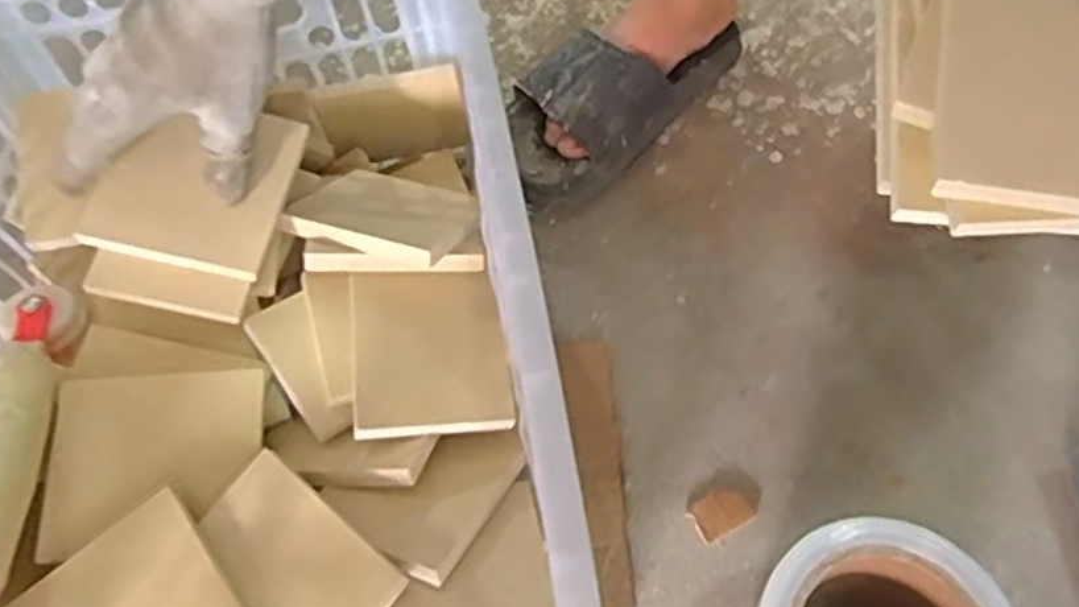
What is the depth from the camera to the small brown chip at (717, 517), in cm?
49.7
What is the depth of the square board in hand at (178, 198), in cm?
47.2
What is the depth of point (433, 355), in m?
0.454
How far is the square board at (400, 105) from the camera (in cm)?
60.4
